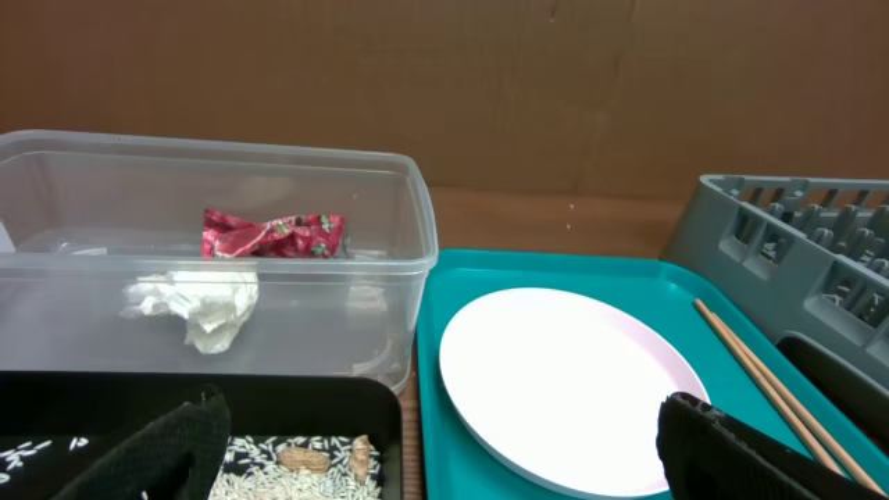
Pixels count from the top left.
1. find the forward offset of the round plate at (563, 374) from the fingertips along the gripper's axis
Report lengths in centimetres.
18.8 centimetres.
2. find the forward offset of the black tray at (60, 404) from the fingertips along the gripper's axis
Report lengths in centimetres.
10.7 centimetres.
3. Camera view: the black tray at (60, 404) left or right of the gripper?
Left.
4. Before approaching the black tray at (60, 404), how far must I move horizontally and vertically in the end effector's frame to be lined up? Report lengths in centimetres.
20.5 centimetres to the left, 10.7 centimetres down.
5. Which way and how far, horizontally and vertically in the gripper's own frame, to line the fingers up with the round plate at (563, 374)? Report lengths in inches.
3.4 inches to the right, 6.1 inches down.
